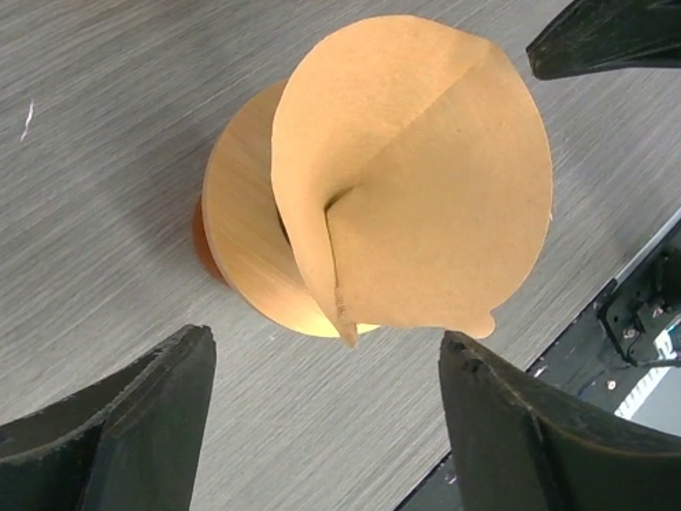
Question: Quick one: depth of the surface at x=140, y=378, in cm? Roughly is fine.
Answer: Around 10 centimeters.

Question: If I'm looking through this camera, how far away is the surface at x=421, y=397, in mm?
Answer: Around 433 millimeters.

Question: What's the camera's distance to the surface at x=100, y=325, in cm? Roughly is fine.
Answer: Around 33 centimeters.

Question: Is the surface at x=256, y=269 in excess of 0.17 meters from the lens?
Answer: Yes.

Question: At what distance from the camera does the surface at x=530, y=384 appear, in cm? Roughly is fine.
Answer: Around 10 centimeters.

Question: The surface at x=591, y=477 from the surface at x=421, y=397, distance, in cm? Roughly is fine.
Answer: Around 38 centimeters.

